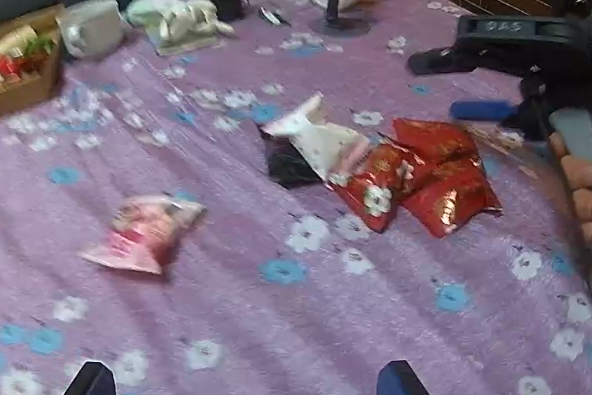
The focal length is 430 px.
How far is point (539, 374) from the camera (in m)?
0.186
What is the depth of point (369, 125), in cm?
34.6
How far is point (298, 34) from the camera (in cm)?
49.4
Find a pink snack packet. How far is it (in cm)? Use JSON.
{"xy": [147, 227], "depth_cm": 25.6}
